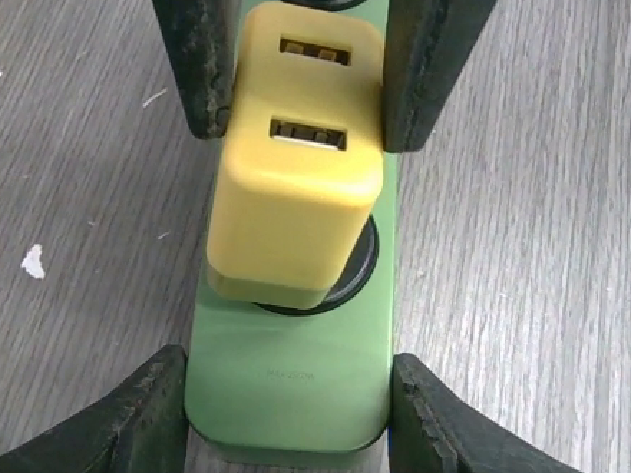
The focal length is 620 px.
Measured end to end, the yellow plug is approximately 6 centimetres.
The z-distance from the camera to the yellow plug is 9 centimetres.
